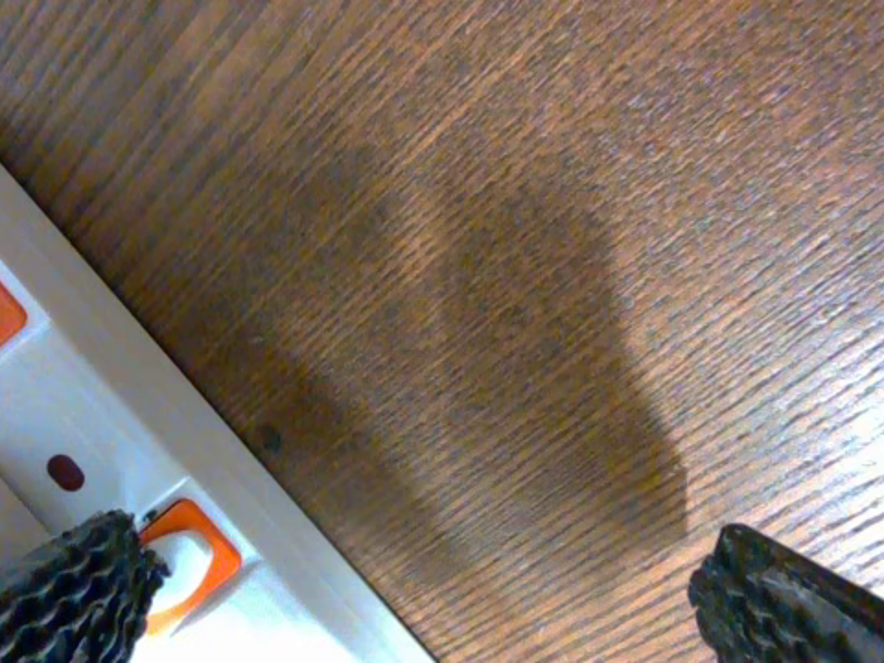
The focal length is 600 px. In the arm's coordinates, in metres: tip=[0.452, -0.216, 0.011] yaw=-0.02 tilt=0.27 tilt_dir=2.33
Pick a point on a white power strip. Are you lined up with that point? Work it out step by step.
White power strip: at (76, 393)
Where the gripper would land: (449, 488)
Error right in the image: about -0.057 m
Error up in the image: about 0.024 m
Image right, in the arm's axes = (cos(yaw), sin(yaw)) = (cos(-0.02), sin(-0.02)) = (1.000, -0.020)
Image up, in the arm's axes = (-sin(yaw), cos(yaw)) = (0.020, 1.000)
Move = error right * image right + error up * image up = -0.057 * (1.000, -0.020) + 0.024 * (0.020, 1.000) = (-0.057, 0.025) m
Goal = tip + move = (0.452, -0.216) + (-0.057, 0.025) = (0.395, -0.191) m
Length of the move = sqrt((-0.057)^2 + 0.025^2) = 0.062 m
Lined up (within 0.02 m)? 0.062 >= 0.02, so no
